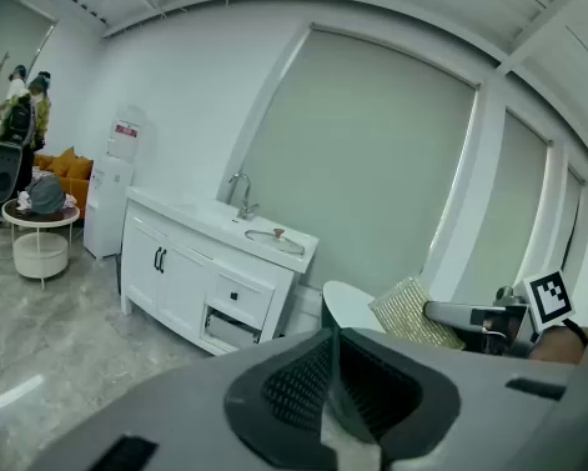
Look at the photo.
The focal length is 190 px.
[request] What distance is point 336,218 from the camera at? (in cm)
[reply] 131.3 centimetres
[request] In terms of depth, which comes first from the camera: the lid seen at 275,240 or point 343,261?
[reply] the lid seen at 275,240
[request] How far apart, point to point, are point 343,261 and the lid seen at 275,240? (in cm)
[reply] 58.4 centimetres
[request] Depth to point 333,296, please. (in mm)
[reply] 826 millimetres
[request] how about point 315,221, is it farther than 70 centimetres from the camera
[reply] yep
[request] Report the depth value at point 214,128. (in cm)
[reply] 129.2 centimetres
